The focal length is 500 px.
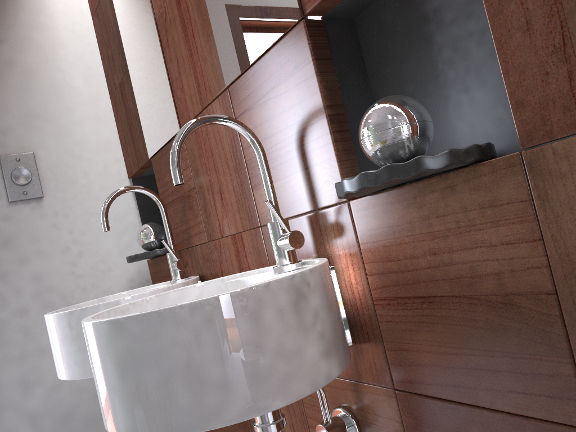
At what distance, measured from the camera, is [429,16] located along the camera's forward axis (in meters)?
0.77

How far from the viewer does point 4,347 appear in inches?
63.9

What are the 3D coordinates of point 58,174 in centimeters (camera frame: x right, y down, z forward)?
(-82, -15, 179)

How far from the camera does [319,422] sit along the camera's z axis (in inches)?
40.8

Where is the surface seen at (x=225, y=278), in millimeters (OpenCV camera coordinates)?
(-130, 131, 1045)

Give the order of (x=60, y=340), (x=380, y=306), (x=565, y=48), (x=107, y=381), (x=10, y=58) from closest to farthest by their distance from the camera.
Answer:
1. (x=565, y=48)
2. (x=107, y=381)
3. (x=380, y=306)
4. (x=60, y=340)
5. (x=10, y=58)

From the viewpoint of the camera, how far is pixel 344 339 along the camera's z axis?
795 millimetres

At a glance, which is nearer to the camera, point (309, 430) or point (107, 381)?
point (107, 381)

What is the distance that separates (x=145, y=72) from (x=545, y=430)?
1.38 m

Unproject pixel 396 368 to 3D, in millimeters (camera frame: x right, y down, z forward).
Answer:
(175, 245, 801)

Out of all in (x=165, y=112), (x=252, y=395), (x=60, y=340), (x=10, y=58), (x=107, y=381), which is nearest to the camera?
(x=252, y=395)

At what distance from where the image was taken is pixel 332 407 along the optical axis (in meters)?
0.98

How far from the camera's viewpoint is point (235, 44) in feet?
3.39

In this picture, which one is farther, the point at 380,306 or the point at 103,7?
the point at 103,7

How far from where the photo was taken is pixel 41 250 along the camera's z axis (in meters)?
1.72

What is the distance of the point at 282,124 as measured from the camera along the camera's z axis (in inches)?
37.5

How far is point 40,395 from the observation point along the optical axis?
5.42 ft

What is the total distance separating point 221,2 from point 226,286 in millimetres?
598

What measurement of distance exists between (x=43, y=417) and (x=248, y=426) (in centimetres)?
77

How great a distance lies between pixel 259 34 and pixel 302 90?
168 mm

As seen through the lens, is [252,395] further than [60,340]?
No

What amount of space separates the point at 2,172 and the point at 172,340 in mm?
1360

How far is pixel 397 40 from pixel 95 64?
1453 millimetres
